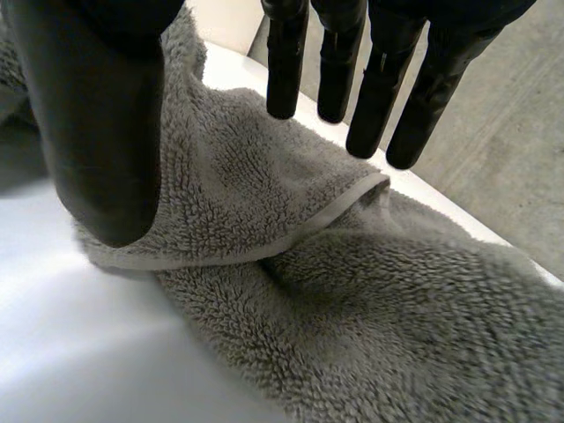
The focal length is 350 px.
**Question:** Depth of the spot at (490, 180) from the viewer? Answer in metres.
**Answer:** 0.560 metres.

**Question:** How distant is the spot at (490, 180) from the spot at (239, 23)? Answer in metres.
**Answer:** 0.624 metres.

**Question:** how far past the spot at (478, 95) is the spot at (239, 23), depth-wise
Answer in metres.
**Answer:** 0.234 metres.

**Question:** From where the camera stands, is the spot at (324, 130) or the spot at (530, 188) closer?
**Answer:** The spot at (530, 188).

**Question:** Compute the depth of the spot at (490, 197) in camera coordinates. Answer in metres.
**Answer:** 0.562 metres.

